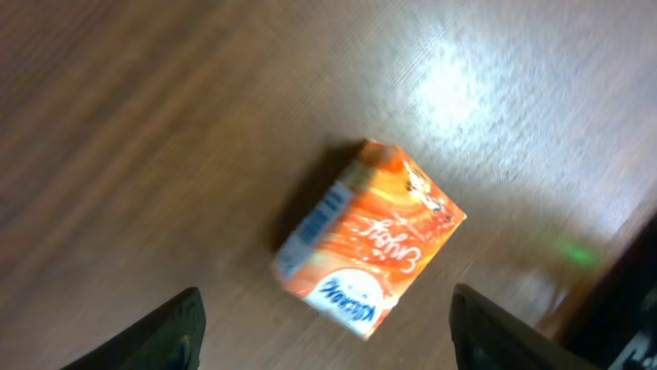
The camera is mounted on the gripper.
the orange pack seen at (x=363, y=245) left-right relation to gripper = right
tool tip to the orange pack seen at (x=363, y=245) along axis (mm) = 40
